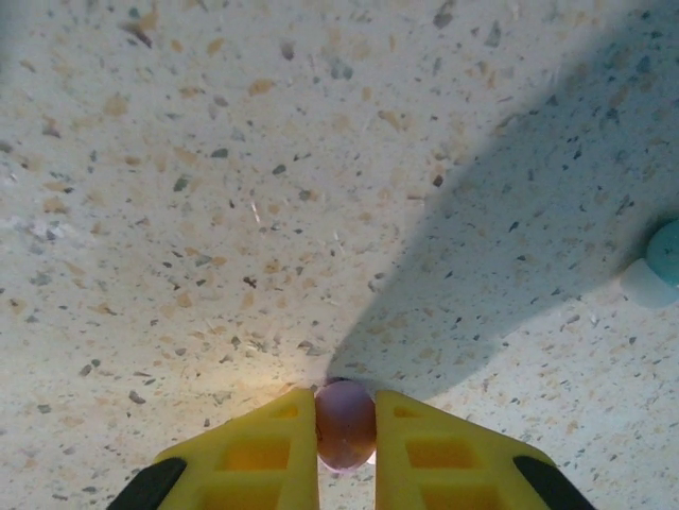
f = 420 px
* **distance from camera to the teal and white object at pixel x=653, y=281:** 0.09m
